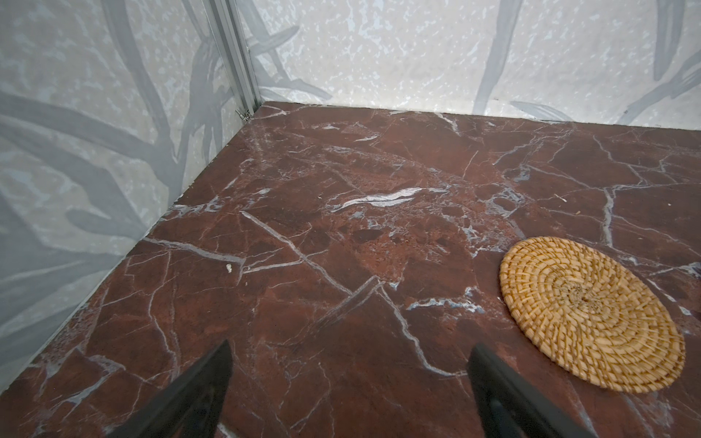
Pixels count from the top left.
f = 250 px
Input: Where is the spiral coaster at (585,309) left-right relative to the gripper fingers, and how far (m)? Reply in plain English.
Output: 0.169 meters to the right.
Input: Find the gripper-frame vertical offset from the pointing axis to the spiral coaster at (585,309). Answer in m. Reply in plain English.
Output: It's 0.044 meters down.
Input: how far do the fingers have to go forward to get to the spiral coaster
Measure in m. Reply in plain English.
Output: The spiral coaster: 0.065 meters.
